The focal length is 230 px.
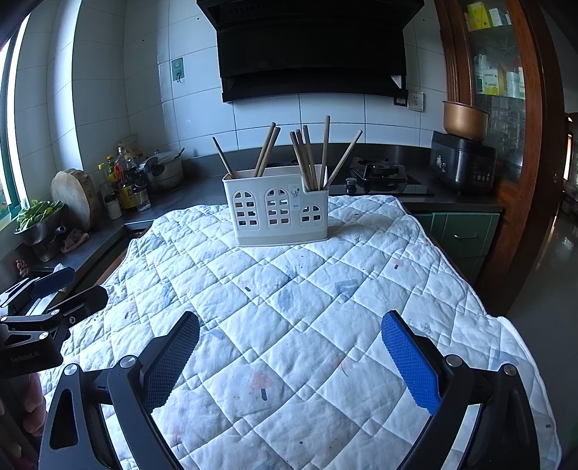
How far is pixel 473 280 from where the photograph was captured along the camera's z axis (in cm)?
85.0

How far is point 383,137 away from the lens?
1081 mm

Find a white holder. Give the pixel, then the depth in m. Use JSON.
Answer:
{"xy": [276, 209], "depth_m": 0.432}

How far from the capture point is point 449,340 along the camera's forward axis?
0.23 m

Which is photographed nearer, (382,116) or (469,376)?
(469,376)

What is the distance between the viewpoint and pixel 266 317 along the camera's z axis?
0.30m

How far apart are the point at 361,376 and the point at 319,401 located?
55mm

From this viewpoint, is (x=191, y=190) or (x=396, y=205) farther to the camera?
(x=191, y=190)

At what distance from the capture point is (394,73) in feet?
2.77

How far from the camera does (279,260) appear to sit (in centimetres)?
42.1

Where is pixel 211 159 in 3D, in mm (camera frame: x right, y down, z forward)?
(-404, -402, 1130)

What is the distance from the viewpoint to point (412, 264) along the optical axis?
1.223 feet

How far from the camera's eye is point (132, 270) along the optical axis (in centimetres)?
42.5

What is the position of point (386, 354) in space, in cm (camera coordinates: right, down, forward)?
(11.6, 14.0, 23.2)

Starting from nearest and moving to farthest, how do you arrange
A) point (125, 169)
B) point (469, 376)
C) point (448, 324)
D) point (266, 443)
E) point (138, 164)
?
point (469, 376) < point (266, 443) < point (448, 324) < point (125, 169) < point (138, 164)

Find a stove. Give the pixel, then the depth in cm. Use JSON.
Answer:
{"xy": [380, 173], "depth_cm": 88.2}

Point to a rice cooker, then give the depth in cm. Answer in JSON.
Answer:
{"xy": [463, 164], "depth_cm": 69.0}

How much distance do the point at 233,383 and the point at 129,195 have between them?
36.57 inches

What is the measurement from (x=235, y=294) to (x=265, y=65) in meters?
1.00

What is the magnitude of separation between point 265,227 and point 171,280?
0.21 metres
